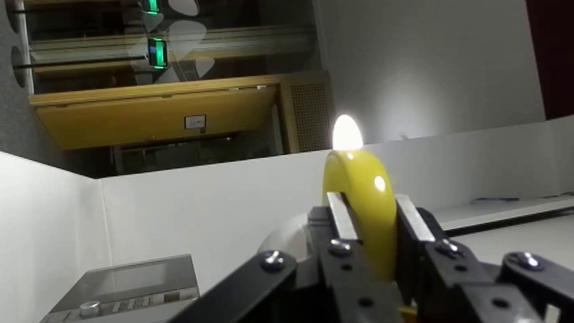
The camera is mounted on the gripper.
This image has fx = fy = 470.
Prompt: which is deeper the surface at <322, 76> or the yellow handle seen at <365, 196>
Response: the surface at <322, 76>

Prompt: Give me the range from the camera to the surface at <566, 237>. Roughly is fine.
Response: roughly 4 feet

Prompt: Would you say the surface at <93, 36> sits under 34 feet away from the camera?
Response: yes

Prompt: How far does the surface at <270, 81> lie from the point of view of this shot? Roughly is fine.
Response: roughly 14 feet

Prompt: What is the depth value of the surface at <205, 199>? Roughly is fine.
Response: roughly 5 feet

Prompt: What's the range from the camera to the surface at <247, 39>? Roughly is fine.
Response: roughly 15 feet

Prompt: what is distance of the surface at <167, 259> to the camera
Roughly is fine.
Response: roughly 4 feet

